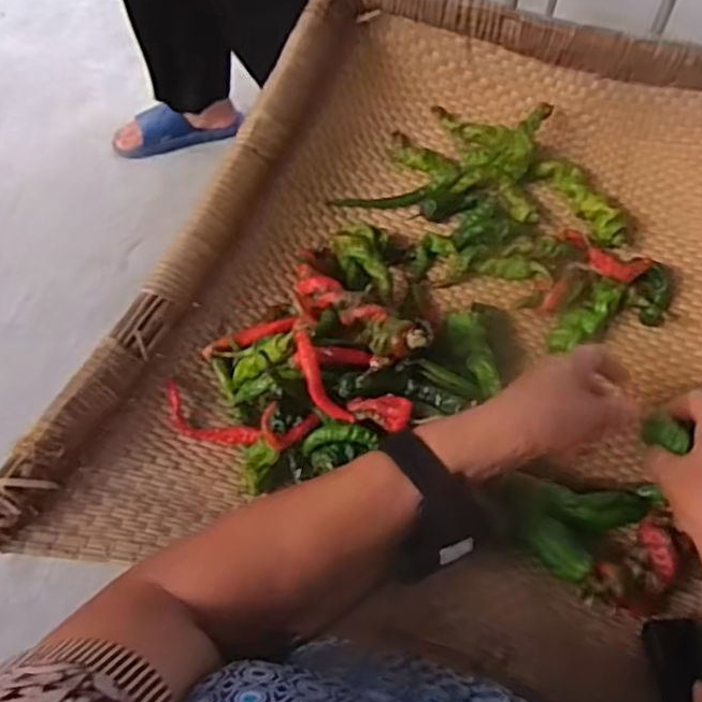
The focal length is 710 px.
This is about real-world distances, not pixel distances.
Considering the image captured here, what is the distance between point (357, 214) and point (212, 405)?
0.825ft

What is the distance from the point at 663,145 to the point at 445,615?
52.2 centimetres

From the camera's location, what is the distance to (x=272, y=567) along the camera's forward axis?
1.240 feet

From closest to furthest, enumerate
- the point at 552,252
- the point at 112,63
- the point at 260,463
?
the point at 260,463 → the point at 552,252 → the point at 112,63

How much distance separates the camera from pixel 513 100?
2.450ft

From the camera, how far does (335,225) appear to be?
706 millimetres

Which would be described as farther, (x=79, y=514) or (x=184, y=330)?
(x=184, y=330)

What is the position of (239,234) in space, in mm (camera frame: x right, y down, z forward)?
(-100, -103, 637)

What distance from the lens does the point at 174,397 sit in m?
0.574

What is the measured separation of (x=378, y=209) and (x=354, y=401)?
25.4 centimetres

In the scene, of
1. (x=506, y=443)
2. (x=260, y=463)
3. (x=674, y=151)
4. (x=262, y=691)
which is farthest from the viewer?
(x=674, y=151)

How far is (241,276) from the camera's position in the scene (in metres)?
0.638

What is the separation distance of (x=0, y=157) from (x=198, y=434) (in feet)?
3.799

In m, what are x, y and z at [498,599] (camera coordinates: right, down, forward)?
(0.103, 0.173, 0.498)

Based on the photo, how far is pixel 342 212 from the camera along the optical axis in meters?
0.710

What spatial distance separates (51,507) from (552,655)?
35.6cm

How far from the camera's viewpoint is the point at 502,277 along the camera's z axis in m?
0.679

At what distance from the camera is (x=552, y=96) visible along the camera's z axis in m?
0.729

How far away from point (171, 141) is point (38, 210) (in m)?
0.296

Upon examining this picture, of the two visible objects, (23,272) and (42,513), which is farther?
(23,272)

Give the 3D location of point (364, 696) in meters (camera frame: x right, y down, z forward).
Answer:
(0.007, 0.163, 0.337)

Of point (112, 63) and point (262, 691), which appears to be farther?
point (112, 63)

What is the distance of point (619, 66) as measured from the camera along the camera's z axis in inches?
26.72
